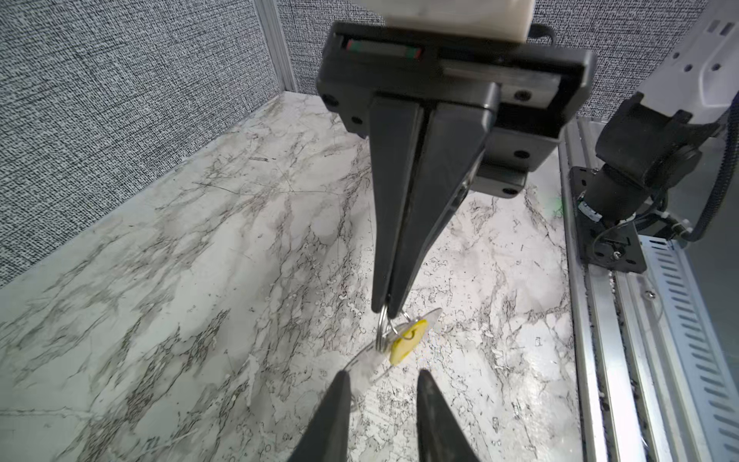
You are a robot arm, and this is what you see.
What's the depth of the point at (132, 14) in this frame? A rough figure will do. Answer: I'd estimate 447 millimetres.
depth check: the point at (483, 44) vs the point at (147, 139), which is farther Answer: The point at (147, 139) is further.
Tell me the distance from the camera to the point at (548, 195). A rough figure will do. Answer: It's roughly 425 millimetres from the lens.
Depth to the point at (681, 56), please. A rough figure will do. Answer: It's 251 millimetres away.
